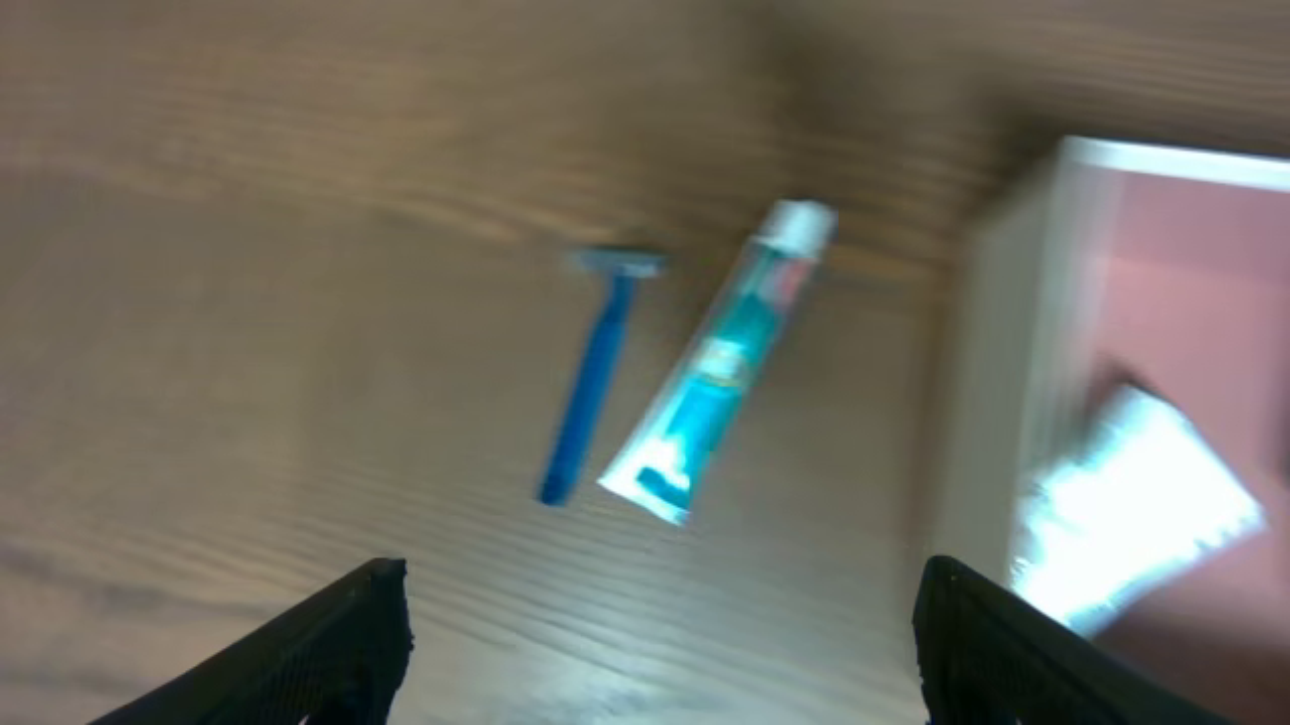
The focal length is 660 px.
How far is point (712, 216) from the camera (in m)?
0.30
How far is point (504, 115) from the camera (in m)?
0.31
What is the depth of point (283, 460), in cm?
30.4
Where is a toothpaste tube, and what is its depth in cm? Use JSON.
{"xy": [656, 470], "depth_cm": 27.4}
